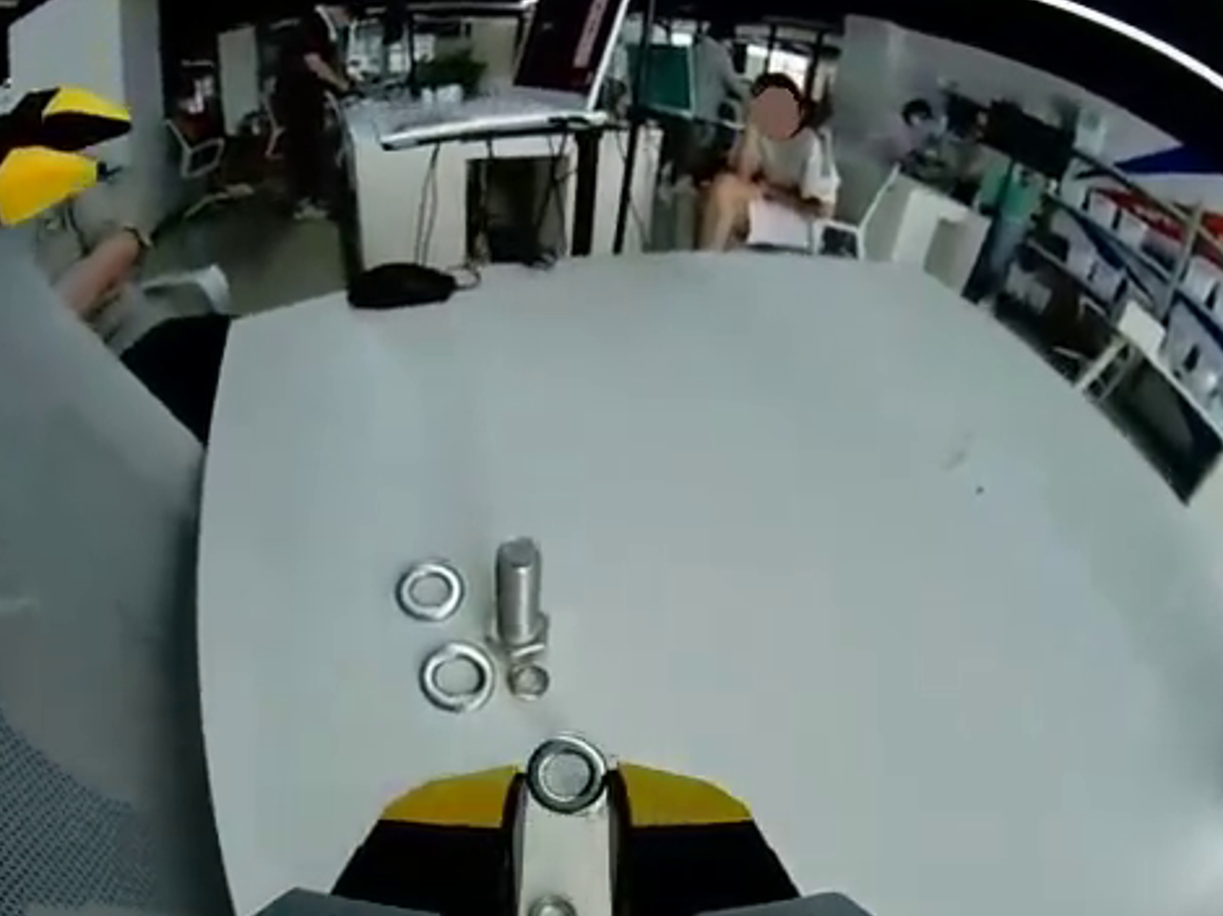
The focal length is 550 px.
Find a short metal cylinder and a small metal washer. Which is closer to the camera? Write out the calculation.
Short metal cylinder: pixel (516, 558), depth ≈ 22.2 cm
Small metal washer: pixel (435, 571), depth ≈ 29.7 cm
Comparison: 22.2 < 29.7
Answer: short metal cylinder
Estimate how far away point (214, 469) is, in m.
0.35
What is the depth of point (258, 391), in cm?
41.6
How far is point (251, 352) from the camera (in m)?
0.46
